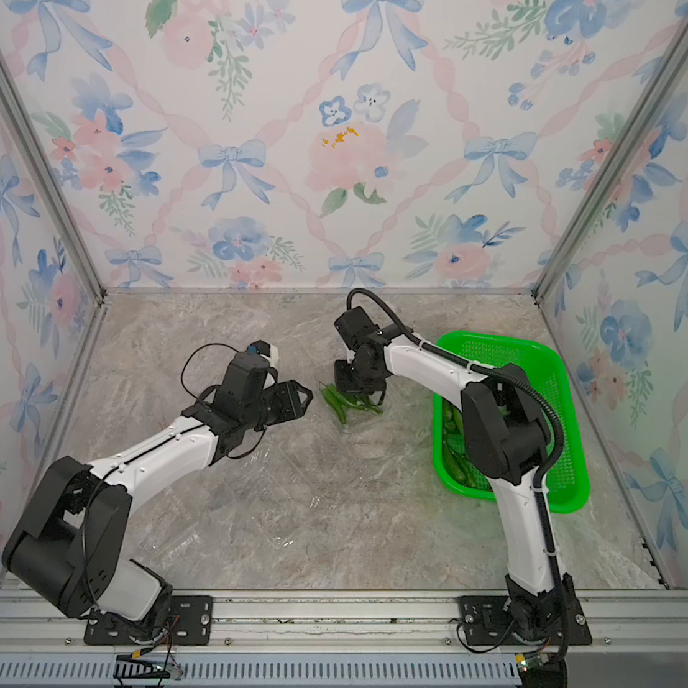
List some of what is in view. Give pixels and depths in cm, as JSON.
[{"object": "aluminium front rail frame", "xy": [247, 626], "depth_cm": 76.4}]
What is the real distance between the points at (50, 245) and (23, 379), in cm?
32.1
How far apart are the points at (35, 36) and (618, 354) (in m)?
1.273
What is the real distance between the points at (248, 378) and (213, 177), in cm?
54.4
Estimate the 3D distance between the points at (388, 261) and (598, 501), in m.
0.688
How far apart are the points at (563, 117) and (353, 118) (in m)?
0.412
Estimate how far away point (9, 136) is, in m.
0.893
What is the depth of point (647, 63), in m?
0.833
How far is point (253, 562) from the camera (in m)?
0.816
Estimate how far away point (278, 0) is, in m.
0.772
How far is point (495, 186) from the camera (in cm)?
103.0
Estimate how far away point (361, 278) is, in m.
1.241
